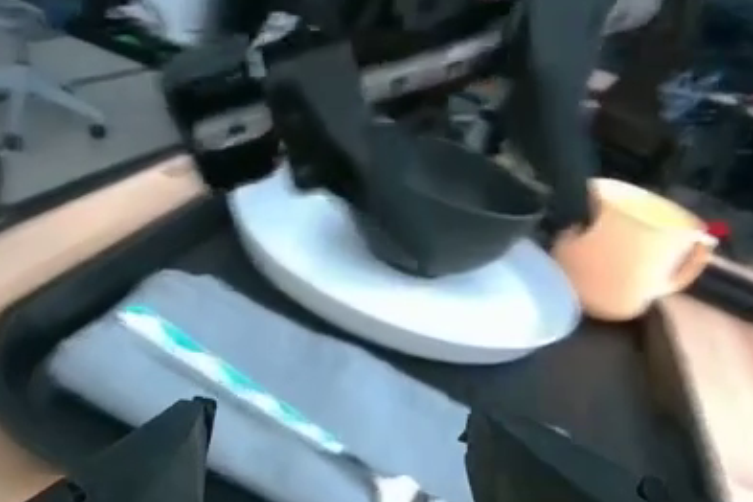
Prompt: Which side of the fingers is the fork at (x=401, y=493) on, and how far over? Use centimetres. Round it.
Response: 4 centimeters right

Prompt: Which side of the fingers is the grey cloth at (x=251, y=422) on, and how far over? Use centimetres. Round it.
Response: 3 centimeters left

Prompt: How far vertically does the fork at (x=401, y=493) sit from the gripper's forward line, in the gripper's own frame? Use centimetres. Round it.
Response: 11 centimeters down

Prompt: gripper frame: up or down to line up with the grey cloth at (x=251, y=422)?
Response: down

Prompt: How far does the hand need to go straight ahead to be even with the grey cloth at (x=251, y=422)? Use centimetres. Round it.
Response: roughly 14 centimeters

